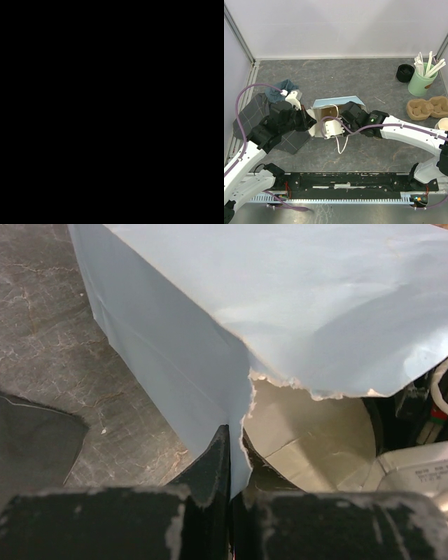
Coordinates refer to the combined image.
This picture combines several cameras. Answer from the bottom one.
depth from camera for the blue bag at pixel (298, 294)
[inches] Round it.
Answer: 5 in, roughly.
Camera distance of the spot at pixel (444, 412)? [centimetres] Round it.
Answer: The spot at pixel (444, 412) sits about 15 cm away.
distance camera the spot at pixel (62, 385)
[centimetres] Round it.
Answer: Depth: 28 cm.
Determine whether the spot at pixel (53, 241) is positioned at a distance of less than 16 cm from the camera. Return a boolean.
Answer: false
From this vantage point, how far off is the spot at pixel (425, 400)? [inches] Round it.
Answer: The spot at pixel (425, 400) sits about 6 in away.
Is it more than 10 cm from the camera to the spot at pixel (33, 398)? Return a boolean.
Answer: true
